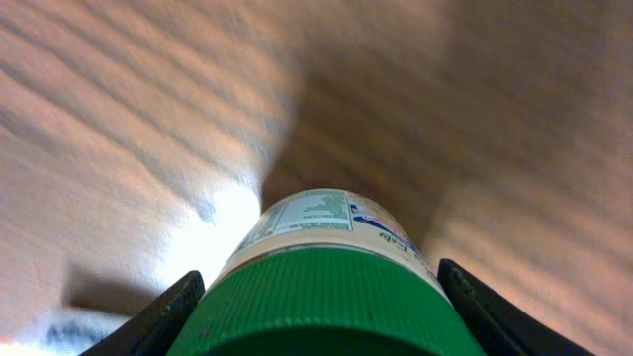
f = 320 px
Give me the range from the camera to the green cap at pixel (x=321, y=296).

The estimated depth of the green cap at pixel (x=321, y=296) from the camera is 5.6 centimetres.

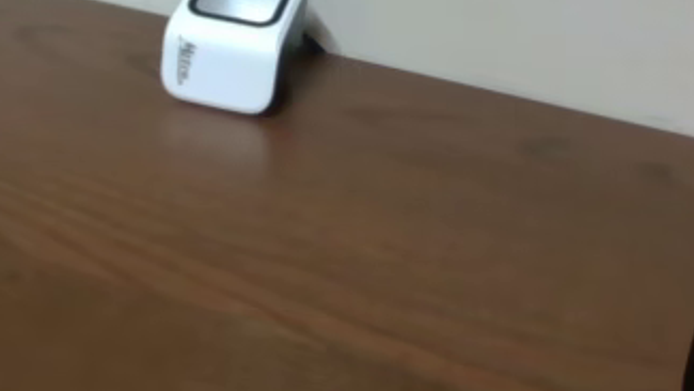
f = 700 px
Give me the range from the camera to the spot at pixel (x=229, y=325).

The estimated depth of the spot at pixel (x=229, y=325) from the camera is 33.9 centimetres.

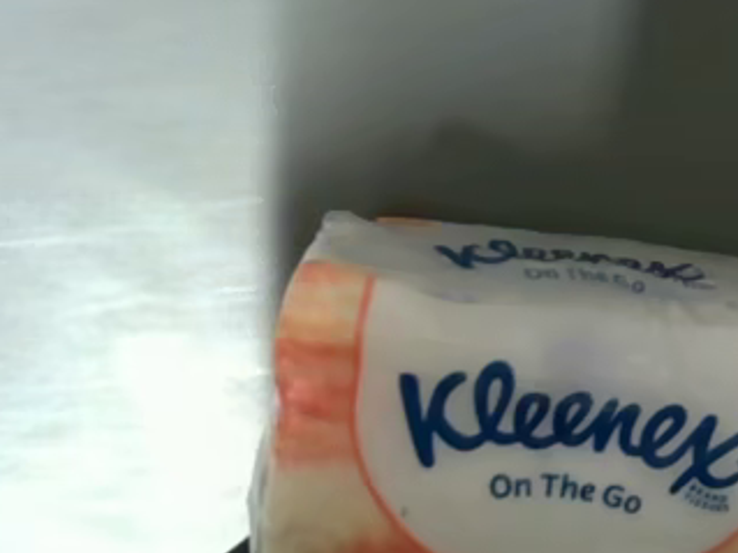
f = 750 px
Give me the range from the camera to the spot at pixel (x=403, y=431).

The estimated depth of the spot at pixel (x=403, y=431) from the camera is 6.1 centimetres.

